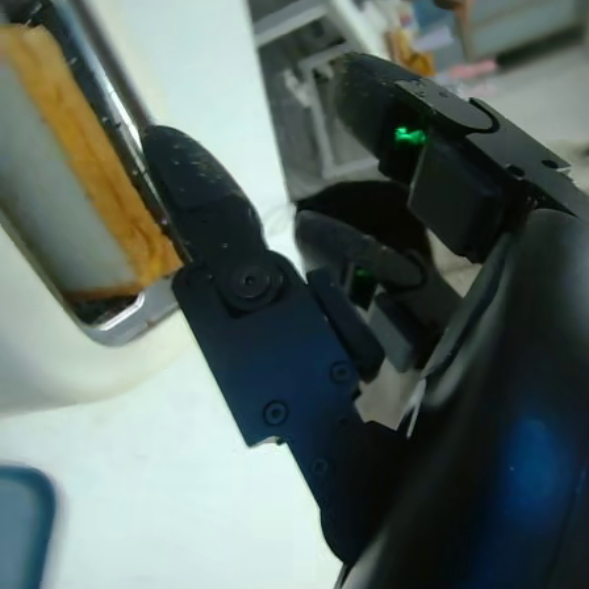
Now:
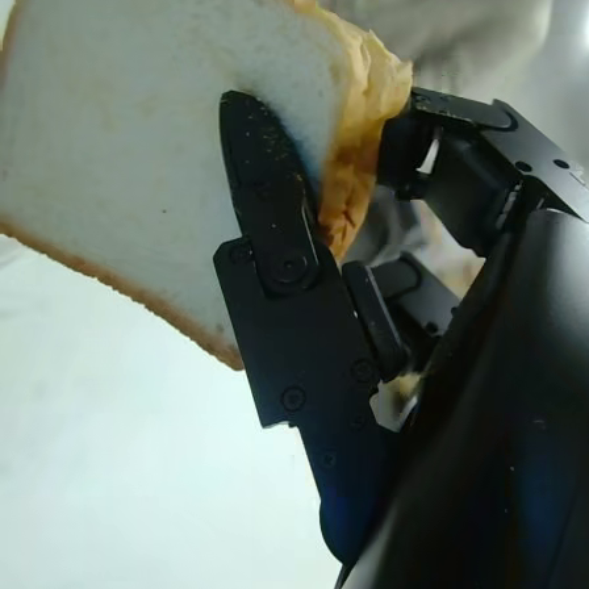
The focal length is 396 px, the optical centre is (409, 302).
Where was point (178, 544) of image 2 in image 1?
[250, 570]
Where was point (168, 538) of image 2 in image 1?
[245, 560]
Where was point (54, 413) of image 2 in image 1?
[196, 419]
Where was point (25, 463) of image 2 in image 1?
[168, 456]
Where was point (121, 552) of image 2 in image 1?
[211, 561]
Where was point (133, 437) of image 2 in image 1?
[241, 456]
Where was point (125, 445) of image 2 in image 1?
[235, 461]
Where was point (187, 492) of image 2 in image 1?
[267, 521]
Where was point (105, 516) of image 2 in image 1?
[208, 522]
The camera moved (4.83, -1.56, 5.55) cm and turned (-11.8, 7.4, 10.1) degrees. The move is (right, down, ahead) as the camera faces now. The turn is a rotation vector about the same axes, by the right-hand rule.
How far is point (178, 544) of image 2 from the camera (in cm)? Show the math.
Match in image 1: (250, 570)
Lens distortion: small
With the camera's turn undone = (250, 570) rotated by (11.8, -7.4, -10.1) degrees = (251, 500)
Parallax in x = 251 - 178 = 73 px
Pixels from centre = 251 - 409 = -158 px
Depth = (focal length * move right - pixels from centre * move ahead) / parallax = (396 * 4.83 - (-158) * 5.55) / 73 = (1912.68 - (-876.9)) / 73 = 2789.58 / 73 = 38.2 cm
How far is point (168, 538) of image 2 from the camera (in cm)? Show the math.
Match in image 1: (245, 560)
Lens distortion: small
With the camera's turn undone = (245, 560) rotated by (11.8, -7.4, -10.1) degrees = (244, 493)
Parallax in x = 244 - 168 = 76 px
Pixels from centre = 244 - 409 = -165 px
Depth = (focal length * move right - pixels from centre * move ahead) / parallax = (396 * 4.83 - (-165) * 5.55) / 76 = (1912.68 - (-915.75)) / 76 = 2828.43 / 76 = 37.2 cm
